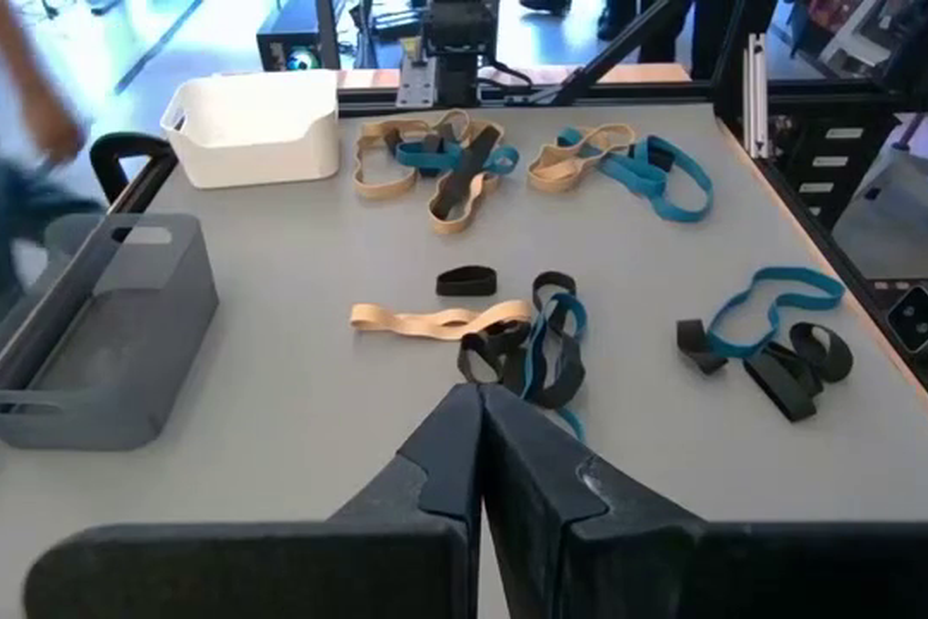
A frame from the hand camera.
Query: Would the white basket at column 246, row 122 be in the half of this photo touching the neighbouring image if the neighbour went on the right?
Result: No.
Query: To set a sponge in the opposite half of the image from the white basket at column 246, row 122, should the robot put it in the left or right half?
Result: Right.
